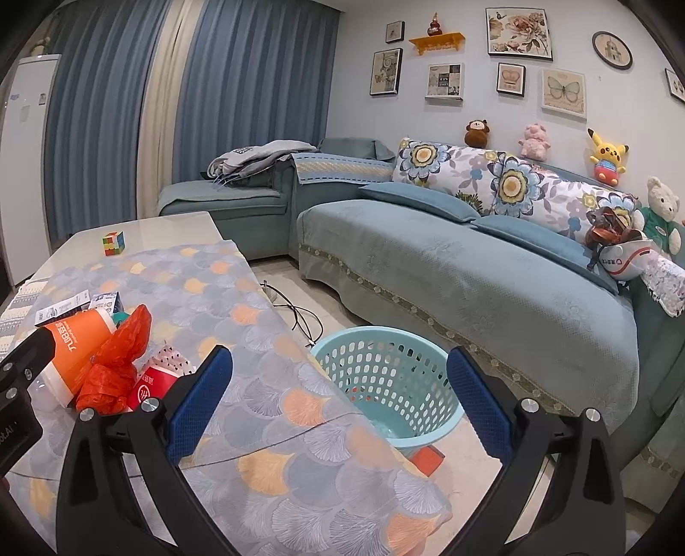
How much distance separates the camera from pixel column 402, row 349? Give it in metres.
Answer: 0.512 metres.
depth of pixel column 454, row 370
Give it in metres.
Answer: 0.099 metres.
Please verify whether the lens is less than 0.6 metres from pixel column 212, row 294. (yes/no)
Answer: Yes.
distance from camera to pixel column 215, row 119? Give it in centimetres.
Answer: 178.7 centimetres.
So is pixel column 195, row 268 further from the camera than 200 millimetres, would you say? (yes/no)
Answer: Yes.
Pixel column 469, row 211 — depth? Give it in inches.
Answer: 42.8 inches.
